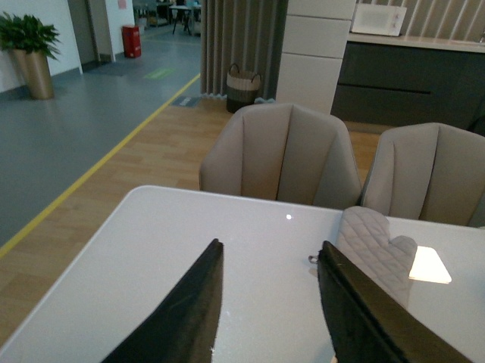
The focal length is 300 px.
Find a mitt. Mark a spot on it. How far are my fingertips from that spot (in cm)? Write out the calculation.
Where the fingertips would meet: pixel (268, 249), depth ≈ 10.2 cm
Mitt: pixel (375, 245), depth ≈ 59.9 cm
Forward = object depth − fingertip depth = 59.9 − 10.2 = 49.7 cm
Right of the fingertips ≈ 25.6 cm
Down from the fingertips ≈ 9.8 cm
Total distance = √(forward² + right² + down²) = √(49.7² + 25.6² + 9.8²) = 56.8 cm
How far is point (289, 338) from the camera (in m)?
0.451
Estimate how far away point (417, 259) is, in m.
0.614
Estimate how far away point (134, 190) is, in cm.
78.1
